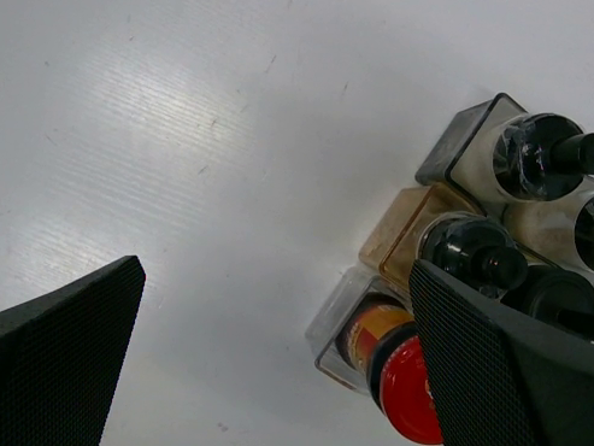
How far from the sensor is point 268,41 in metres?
0.371

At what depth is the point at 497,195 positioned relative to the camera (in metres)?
0.332

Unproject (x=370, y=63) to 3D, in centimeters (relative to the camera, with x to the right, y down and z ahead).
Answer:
(6.1, -13.2, 38.7)

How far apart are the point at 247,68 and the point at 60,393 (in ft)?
1.028

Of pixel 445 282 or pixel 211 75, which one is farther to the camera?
pixel 211 75

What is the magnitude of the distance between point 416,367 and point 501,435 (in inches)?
7.28

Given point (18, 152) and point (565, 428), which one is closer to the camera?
point (565, 428)

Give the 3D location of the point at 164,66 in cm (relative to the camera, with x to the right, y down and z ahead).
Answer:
(-10.2, -12.1, 35.9)

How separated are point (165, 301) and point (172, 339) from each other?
31 mm

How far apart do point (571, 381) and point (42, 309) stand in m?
0.098

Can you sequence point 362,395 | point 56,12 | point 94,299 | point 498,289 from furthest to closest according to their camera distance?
point 362,395 > point 56,12 > point 498,289 > point 94,299

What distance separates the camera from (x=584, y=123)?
1.391 ft

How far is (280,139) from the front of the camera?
379 millimetres

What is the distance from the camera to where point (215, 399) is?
0.385 m

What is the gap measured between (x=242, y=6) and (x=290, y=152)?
12.1 centimetres

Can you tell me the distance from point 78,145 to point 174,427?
23.5 centimetres

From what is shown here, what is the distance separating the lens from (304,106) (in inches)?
14.96

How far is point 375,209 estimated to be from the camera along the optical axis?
397mm

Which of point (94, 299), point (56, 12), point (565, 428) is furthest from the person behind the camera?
point (56, 12)

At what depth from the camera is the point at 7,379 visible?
3.24 inches

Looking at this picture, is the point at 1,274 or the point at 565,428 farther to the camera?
the point at 1,274

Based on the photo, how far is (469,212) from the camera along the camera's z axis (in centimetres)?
34.8

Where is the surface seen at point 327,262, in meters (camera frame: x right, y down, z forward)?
(0.025, 0.032, 0.393)
